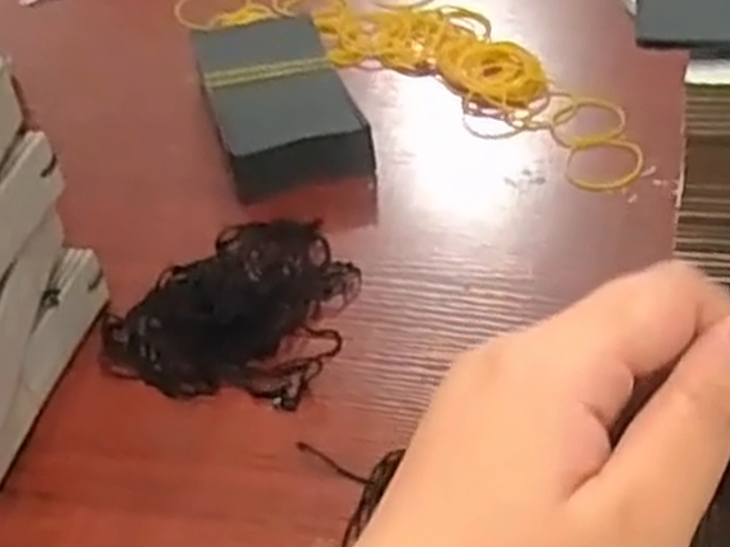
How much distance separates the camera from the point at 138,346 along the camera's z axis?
535 mm

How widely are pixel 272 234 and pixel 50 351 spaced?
127mm

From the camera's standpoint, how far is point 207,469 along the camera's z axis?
1.591ft

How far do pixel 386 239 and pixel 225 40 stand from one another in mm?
184

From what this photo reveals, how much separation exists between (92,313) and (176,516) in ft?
0.41

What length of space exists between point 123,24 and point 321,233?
27.9 centimetres

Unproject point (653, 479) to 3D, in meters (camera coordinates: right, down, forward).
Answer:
(0.056, 0.040, 0.197)

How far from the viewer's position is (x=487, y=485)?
0.20 meters

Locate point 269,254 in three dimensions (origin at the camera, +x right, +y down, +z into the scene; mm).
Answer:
(-47, -9, 568)

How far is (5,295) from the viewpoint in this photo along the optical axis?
0.48m

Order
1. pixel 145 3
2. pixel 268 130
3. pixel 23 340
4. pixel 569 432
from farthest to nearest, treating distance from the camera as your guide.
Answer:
pixel 145 3
pixel 268 130
pixel 23 340
pixel 569 432

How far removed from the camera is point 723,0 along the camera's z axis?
0.23m

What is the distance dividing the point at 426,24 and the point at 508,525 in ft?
1.84

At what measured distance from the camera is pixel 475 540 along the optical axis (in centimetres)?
19.5

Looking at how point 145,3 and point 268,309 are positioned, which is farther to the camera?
point 145,3

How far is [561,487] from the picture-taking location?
19.6 cm

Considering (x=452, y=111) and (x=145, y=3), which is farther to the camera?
(x=145, y=3)

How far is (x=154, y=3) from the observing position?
0.79m

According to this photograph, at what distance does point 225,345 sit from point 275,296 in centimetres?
3.6

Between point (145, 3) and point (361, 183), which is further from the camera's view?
point (145, 3)

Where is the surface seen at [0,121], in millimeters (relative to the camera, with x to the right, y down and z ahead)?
(-143, -59, 462)

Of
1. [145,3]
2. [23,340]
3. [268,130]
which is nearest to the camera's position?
[23,340]

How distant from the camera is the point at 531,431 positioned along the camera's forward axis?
0.20 m
